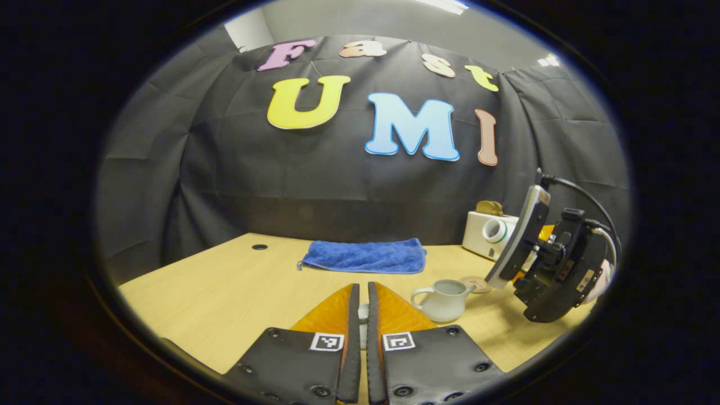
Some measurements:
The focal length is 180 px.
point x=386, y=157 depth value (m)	0.679
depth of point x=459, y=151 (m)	0.695
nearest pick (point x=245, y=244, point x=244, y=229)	point x=245, y=244
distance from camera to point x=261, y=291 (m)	0.291
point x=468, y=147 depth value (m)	0.697
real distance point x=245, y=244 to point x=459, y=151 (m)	0.971
